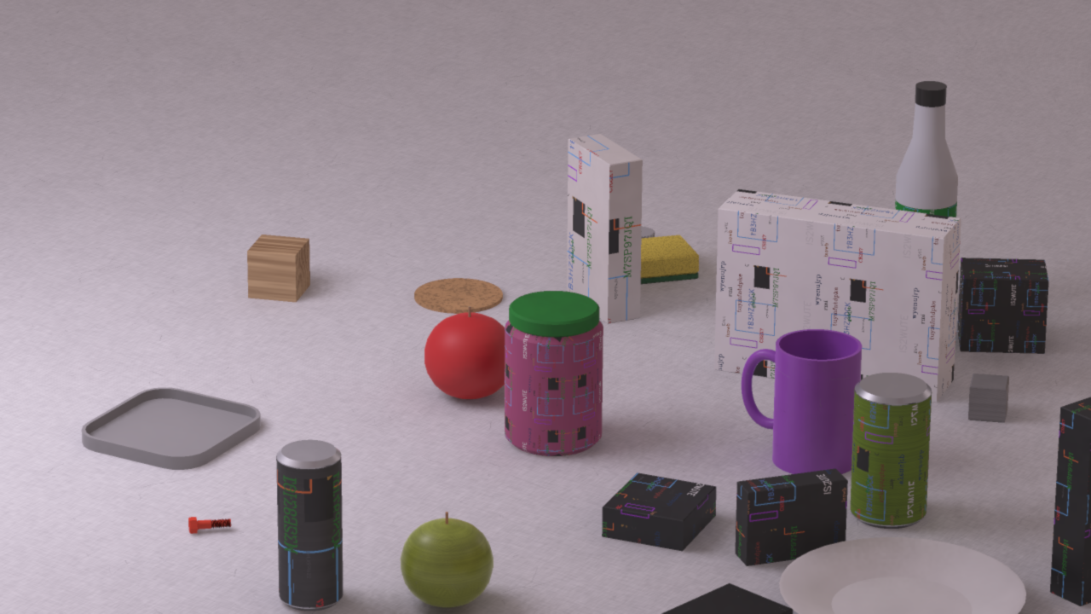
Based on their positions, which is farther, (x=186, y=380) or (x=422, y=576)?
(x=186, y=380)

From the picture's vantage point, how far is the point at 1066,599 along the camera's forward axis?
3.312 metres

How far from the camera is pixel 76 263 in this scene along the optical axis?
4035 millimetres

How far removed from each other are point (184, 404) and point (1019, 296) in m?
0.800

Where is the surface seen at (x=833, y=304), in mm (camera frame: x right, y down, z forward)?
(267, -3, 3712)

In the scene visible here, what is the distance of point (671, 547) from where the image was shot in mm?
3401

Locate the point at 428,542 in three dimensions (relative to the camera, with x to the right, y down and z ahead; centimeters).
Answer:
(-9.6, 19.2, 326.1)

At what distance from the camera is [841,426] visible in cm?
353.6

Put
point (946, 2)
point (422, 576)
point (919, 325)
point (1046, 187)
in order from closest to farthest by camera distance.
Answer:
point (422, 576)
point (919, 325)
point (1046, 187)
point (946, 2)

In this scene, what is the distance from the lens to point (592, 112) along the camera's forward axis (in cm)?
449.7

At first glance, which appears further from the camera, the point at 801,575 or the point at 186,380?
the point at 186,380

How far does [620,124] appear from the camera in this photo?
4456mm

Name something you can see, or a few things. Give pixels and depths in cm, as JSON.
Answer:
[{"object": "box", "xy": [604, 226], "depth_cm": 386.1}, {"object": "block", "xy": [988, 397], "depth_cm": 365.9}]

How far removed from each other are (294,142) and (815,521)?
1.189 metres

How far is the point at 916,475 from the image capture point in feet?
11.254

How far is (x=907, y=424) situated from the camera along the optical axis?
3407mm

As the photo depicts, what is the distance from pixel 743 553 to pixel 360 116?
48.83 inches

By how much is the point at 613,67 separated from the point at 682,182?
0.406m
